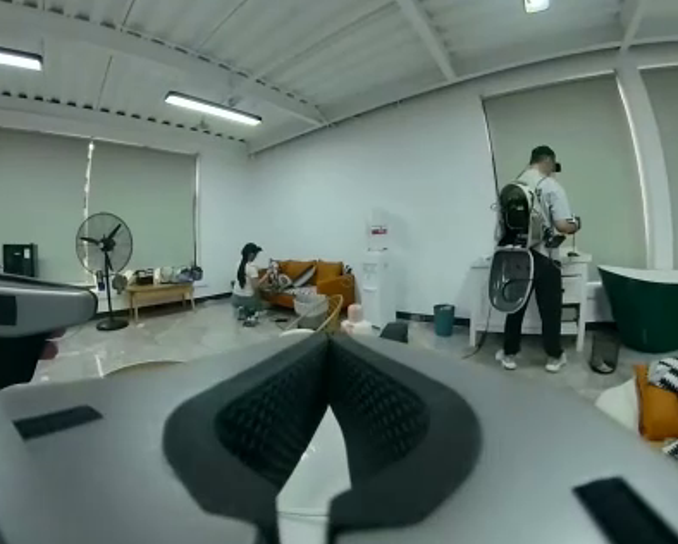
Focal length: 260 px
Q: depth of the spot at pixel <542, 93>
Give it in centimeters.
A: Around 193 centimetres.
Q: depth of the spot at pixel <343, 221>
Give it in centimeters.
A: Around 359 centimetres.
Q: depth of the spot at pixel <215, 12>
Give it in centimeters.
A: Around 127 centimetres.
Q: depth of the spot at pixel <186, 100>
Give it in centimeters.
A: Around 196 centimetres.
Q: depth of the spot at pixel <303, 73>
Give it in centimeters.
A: Around 231 centimetres.
